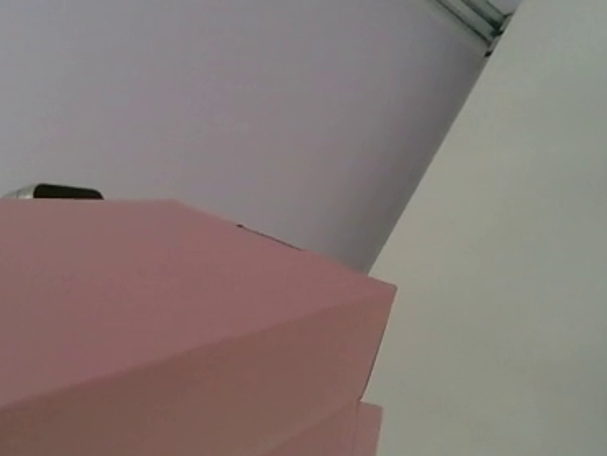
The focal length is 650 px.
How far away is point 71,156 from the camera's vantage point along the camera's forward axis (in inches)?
26.17

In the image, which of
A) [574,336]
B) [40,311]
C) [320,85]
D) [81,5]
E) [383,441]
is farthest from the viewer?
[320,85]

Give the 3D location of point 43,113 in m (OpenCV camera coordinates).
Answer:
(-0.266, -0.117, 0.652)

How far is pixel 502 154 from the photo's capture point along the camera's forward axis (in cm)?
62.9

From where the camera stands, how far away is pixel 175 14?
0.697m

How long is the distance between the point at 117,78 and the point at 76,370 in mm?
622

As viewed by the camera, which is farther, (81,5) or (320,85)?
(320,85)

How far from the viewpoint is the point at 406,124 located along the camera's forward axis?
81.0 cm

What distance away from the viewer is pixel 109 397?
4.22 inches

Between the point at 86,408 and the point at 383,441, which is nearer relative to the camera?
the point at 86,408

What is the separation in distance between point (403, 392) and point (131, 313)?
0.453 meters

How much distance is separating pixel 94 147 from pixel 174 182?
0.299ft

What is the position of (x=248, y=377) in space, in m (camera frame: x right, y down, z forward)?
(-0.013, 0.034, 0.143)

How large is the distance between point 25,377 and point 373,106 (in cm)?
72.6

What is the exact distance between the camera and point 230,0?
71.8 cm

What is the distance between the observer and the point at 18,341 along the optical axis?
109 mm

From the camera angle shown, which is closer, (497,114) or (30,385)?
(30,385)

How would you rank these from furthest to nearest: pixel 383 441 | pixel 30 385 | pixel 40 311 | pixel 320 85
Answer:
pixel 320 85 > pixel 383 441 > pixel 40 311 > pixel 30 385

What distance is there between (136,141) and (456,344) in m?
0.391

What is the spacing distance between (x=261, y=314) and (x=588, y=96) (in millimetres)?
499

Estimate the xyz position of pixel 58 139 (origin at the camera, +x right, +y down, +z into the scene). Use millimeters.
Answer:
(-253, -91, 659)

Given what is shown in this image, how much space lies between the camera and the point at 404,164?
813 millimetres

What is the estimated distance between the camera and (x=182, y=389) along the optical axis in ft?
0.408
